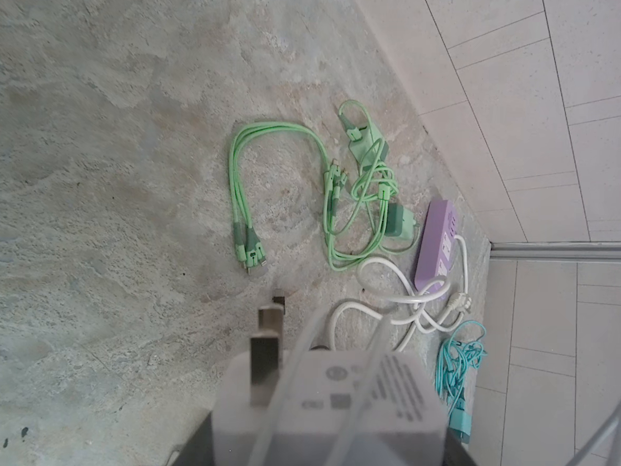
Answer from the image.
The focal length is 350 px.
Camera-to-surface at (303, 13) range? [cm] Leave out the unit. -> 38.3
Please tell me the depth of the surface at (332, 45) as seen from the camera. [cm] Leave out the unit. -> 41.7
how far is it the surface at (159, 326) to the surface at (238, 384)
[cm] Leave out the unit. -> 20.7
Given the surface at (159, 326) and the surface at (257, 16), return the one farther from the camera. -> surface at (257, 16)
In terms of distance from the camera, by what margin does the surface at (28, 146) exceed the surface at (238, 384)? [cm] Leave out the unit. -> 12.9
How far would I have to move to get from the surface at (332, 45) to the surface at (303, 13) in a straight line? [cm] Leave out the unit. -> 5.0
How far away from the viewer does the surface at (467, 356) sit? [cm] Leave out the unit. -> 60.6
